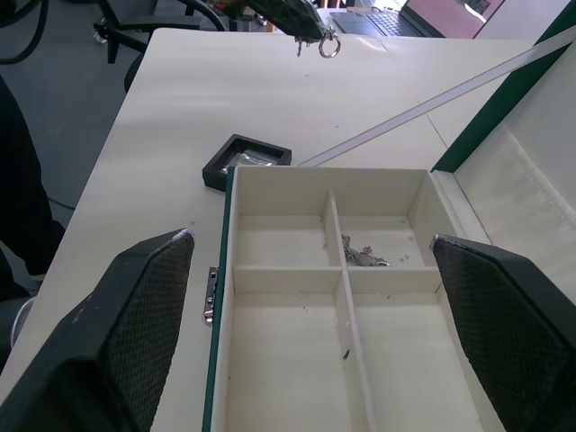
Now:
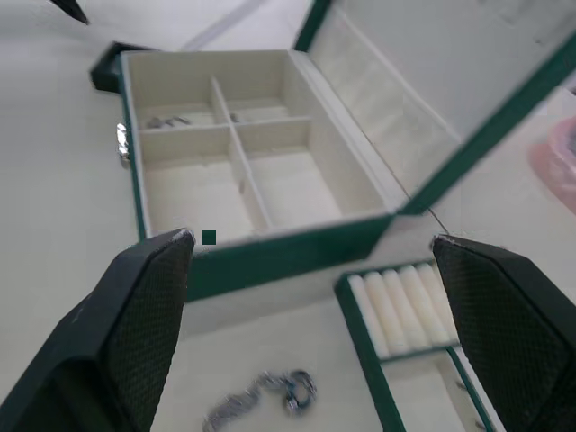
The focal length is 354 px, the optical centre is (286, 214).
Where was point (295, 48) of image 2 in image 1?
[440, 168]
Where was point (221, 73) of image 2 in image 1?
[342, 189]
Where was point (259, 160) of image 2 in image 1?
[372, 309]
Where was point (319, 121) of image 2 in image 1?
hidden
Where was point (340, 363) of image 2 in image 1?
out of view
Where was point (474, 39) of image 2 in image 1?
out of view
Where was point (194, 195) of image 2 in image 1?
[285, 353]
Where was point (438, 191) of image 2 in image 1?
out of view
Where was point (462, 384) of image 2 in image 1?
out of view
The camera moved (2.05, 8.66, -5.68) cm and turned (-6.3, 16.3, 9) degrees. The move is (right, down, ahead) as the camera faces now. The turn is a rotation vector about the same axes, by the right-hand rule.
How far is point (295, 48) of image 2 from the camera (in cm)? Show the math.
In image 1: (440, 168)
Lens distortion: small
Without the rotation = (440, 168) rotated by (6.3, -16.3, -9) degrees = (322, 118)
Parallax in y = 118 − 48 = 70 px
Pixels from centre = 118 − 214 = -96 px
Depth = (focal length × move down − pixels from centre × move ahead) / parallax = (354 × 8.66 − (-96) × (-5.68)) / 70 = (3065.64 − 545.28) / 70 = 2520.36 / 70 = 36.0 cm
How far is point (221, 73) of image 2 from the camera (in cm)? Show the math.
In image 1: (342, 189)
Lens distortion: small
Without the rotation = (342, 189) rotated by (6.3, -16.3, -9) degrees = (233, 149)
Parallax in y = 149 − 73 = 76 px
Pixels from centre = 149 − 214 = -65 px
Depth = (focal length × move down − pixels from centre × move ahead) / parallax = (354 × 8.66 − (-65) × (-5.68)) / 76 = (3065.64 − 369.2) / 76 = 2696.44 / 76 = 35.5 cm
